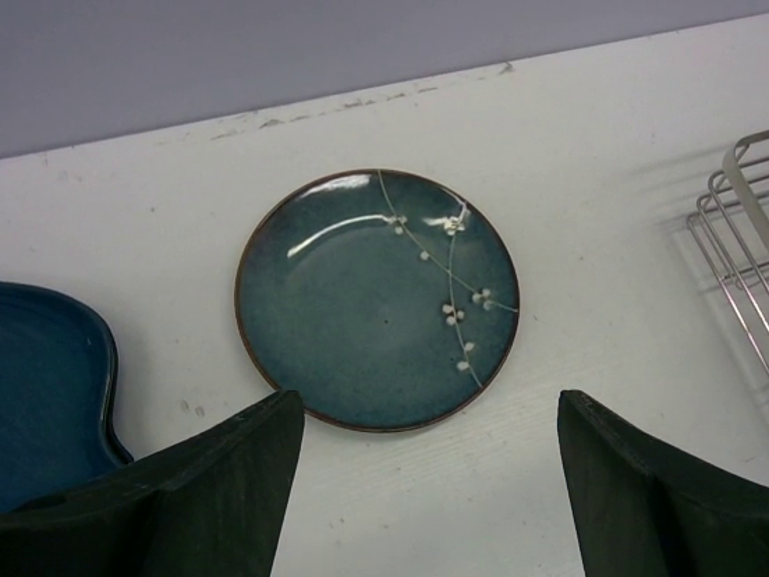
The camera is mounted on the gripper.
(1) What is the depth gap between the gripper fingertips and the dark blue plate at (60, 445), along the approach direction only?
Solution: Approx. 8.1 cm.
(2) Is the teal plate at (379, 296) found on the right side of the jaws from the camera's view?
Solution: No.
(3) How far is it, along the gripper's heading, from the fingertips to the teal plate at (379, 296)?
Solution: Approx. 20.7 cm.
(4) Lateral offset direction of the dark blue plate at (60, 445) relative to the TCP: left or right?
Solution: Left.
